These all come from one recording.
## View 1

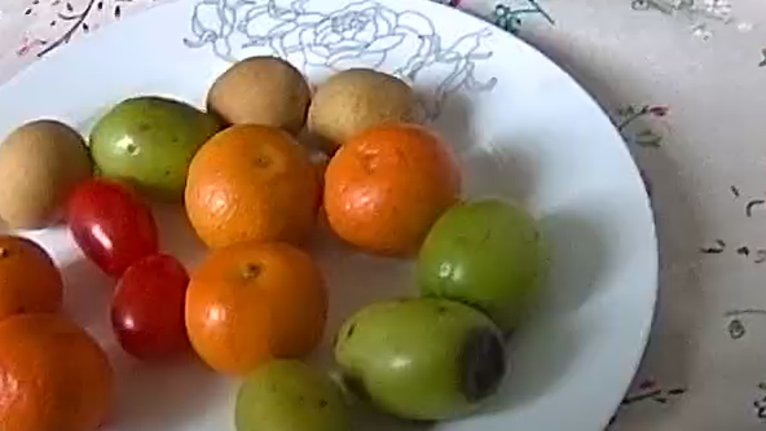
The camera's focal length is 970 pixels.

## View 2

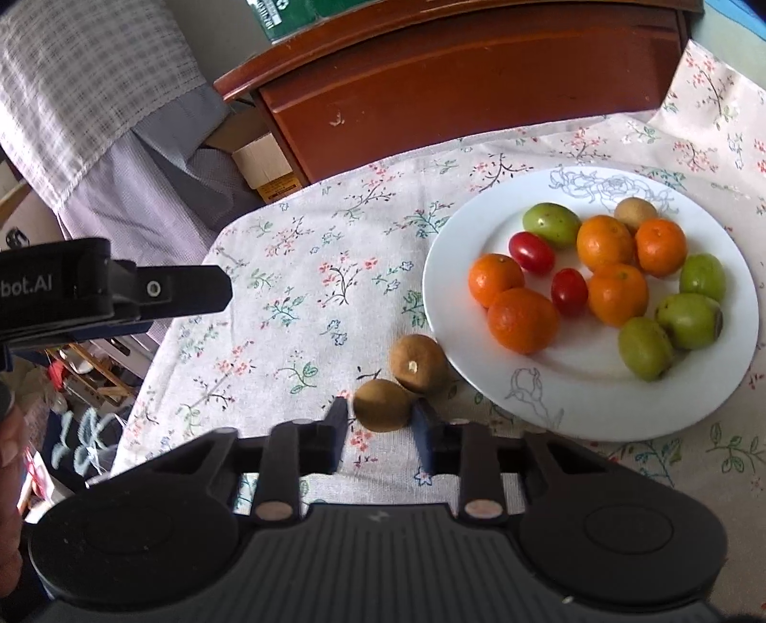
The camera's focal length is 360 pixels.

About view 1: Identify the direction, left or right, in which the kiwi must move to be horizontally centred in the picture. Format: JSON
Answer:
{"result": "right"}
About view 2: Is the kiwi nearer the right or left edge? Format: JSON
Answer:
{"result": "right"}
